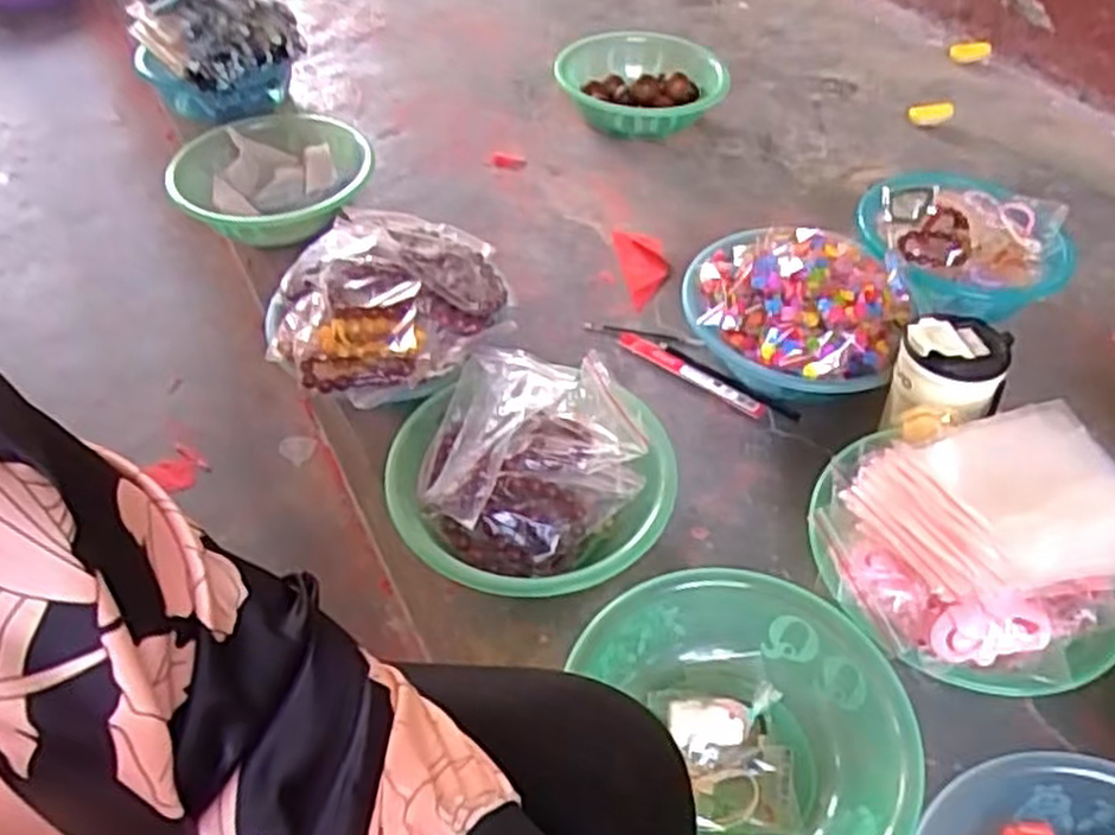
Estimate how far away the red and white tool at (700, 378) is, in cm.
91.5
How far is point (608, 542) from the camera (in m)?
0.711
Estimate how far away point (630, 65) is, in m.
1.238
